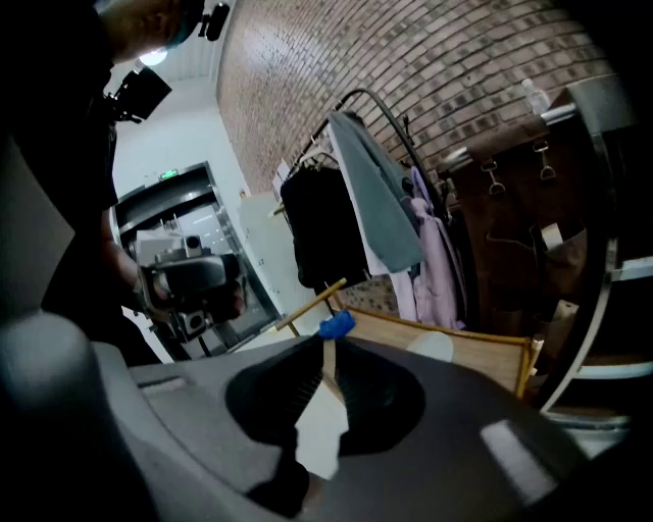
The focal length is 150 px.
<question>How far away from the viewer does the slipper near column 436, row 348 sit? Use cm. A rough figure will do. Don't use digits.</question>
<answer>thirty centimetres</answer>
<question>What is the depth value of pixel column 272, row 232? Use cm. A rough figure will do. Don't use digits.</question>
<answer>one hundred eighty centimetres</answer>
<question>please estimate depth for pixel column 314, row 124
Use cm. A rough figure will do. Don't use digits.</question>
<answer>eighty-eight centimetres</answer>
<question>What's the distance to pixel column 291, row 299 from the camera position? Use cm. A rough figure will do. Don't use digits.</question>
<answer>one hundred ninety-six centimetres</answer>
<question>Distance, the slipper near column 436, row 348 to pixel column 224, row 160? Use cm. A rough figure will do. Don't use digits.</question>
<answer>three hundred fifty-six centimetres</answer>
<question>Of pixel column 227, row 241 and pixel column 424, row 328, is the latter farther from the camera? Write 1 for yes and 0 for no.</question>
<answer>0</answer>
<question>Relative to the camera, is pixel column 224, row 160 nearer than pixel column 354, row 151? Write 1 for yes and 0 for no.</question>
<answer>0</answer>
